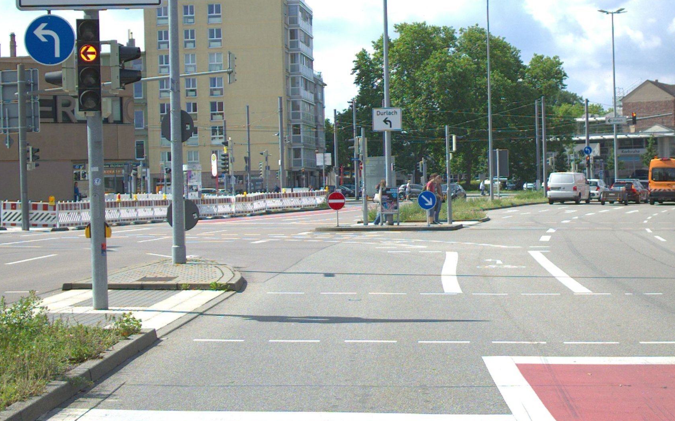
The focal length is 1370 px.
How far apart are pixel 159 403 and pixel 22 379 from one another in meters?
0.94

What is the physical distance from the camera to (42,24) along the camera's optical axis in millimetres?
16043

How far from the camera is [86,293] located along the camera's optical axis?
1876 cm

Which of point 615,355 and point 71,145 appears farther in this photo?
point 71,145

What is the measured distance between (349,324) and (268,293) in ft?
14.0

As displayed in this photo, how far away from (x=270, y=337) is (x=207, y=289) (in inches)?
226

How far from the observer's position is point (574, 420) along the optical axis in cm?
885

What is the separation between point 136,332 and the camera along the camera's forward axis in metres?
12.8

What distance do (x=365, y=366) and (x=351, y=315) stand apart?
459 cm

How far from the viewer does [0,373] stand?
9318 millimetres

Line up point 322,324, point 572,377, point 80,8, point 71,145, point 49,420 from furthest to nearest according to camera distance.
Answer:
point 71,145 → point 80,8 → point 322,324 → point 572,377 → point 49,420

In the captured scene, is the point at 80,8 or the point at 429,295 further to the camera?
the point at 429,295

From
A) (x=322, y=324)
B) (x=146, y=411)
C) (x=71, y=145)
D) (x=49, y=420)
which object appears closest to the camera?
(x=49, y=420)

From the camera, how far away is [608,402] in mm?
9561

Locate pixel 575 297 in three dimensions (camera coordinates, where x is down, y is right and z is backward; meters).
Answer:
(1.17, 3.22, -18.50)

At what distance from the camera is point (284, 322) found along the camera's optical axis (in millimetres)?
15106

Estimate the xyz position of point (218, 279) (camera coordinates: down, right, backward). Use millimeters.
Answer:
(996, -1724, -19853)

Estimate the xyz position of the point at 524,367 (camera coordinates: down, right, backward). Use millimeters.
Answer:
(1285, 1537, -11244)

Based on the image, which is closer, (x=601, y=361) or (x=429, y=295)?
(x=601, y=361)

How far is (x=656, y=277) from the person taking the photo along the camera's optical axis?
22.3 m

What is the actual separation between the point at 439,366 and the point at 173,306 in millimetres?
6152

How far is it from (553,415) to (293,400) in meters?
1.82

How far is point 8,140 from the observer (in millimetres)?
64878
